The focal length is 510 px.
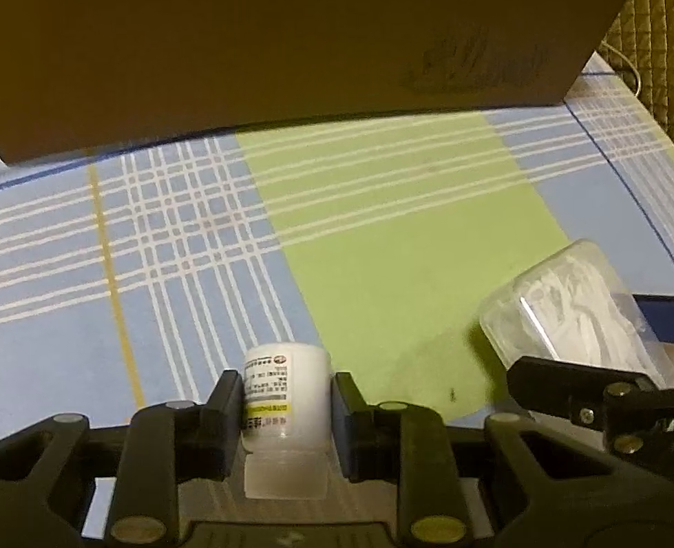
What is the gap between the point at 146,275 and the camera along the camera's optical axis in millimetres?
210

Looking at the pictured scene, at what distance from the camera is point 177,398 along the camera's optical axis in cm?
18.9

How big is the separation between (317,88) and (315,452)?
6.89 inches

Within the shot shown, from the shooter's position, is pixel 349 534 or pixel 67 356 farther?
pixel 67 356

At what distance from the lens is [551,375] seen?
0.504ft

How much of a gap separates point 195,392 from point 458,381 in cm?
10.8

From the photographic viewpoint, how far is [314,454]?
13.6 cm

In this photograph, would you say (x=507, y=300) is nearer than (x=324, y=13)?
Yes

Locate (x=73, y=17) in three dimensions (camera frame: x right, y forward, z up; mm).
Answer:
(-99, 159, 98)

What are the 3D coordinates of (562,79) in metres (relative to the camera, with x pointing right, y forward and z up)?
(0.144, 0.285, 0.120)

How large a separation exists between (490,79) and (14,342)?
27.6 cm

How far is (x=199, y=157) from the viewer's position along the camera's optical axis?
243 mm

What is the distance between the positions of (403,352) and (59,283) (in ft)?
0.497

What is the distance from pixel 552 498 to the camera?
66 millimetres

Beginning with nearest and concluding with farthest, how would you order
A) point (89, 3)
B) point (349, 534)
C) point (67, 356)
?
point (349, 534) → point (89, 3) → point (67, 356)

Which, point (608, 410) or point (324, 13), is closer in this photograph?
point (608, 410)

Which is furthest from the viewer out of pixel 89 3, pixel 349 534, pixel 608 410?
pixel 89 3

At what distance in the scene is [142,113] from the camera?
220 mm

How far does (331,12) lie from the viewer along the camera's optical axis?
19.9 cm

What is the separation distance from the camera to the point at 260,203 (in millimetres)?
237

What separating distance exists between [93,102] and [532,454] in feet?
0.708

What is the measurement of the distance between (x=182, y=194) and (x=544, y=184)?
198mm

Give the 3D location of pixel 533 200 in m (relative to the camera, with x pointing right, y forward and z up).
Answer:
(0.109, 0.268, 0.040)
